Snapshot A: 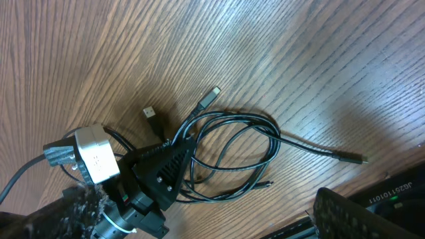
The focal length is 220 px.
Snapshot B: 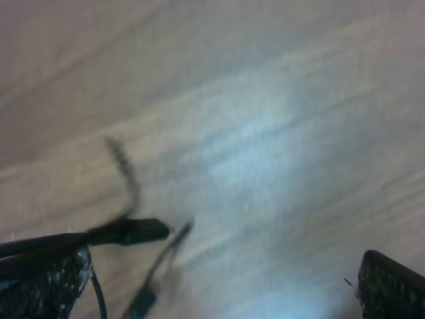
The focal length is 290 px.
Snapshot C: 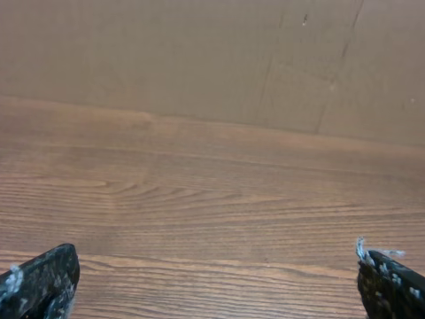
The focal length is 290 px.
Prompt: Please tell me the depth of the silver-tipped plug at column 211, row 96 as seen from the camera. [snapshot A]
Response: 26 cm

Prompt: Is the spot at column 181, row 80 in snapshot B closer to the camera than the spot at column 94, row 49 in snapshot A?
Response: no

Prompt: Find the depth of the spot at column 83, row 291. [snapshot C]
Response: 25 cm

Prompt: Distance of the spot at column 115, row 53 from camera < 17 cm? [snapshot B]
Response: no

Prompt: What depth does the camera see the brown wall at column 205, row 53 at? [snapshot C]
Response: 56 cm

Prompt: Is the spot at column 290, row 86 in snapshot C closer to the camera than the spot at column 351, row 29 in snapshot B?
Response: no

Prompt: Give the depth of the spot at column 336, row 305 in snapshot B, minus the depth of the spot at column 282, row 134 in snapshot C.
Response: -34 cm

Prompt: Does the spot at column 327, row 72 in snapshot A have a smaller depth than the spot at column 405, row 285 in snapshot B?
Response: no

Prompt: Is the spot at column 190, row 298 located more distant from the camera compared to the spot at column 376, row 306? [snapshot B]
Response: yes

